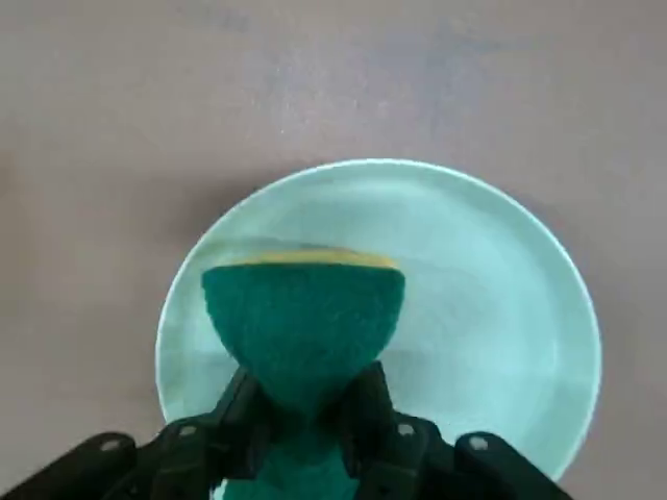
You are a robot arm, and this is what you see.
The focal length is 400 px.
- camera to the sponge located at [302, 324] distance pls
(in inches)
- 4.5 in
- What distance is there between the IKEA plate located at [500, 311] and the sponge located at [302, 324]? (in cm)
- 10.3 cm
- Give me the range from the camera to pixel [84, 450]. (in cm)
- 9.1 cm
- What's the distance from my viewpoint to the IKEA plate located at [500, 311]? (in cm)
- 17.7 cm
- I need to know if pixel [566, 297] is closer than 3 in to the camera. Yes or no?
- no
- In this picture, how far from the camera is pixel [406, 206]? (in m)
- 0.167 m
